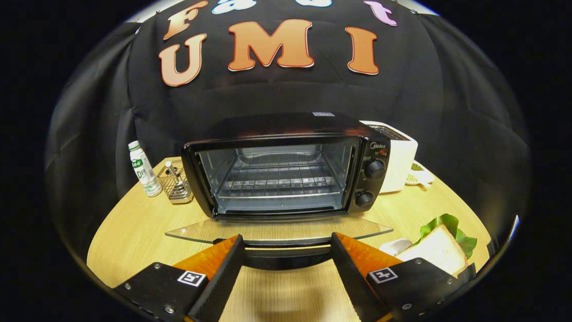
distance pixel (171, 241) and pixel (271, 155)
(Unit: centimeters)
35.4cm
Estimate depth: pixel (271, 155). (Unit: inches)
Somewhere near 18.0in.
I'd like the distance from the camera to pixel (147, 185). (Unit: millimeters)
353mm or so.
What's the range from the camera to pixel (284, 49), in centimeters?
53.2cm or so.
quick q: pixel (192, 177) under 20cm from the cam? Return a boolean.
False
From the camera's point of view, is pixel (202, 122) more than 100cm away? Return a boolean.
False
